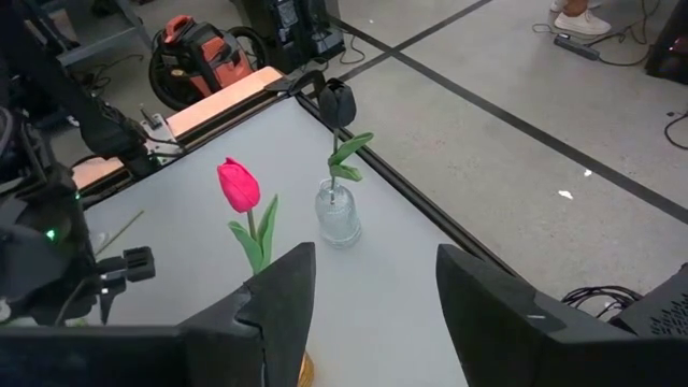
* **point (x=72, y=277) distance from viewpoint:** 36.0 centimetres
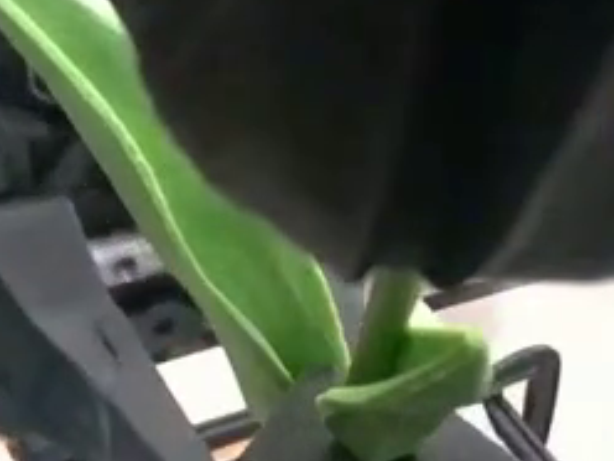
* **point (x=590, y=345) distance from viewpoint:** 203.4 centimetres
